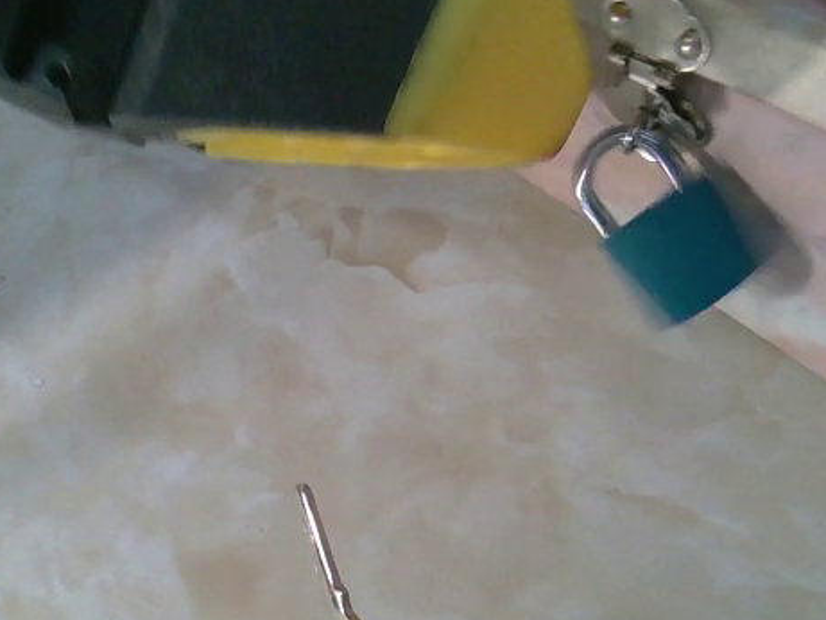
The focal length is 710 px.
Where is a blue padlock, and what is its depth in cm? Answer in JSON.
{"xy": [685, 253], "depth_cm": 13.7}
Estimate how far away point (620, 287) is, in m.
0.19
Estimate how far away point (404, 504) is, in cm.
18.4
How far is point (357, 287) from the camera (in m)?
0.22
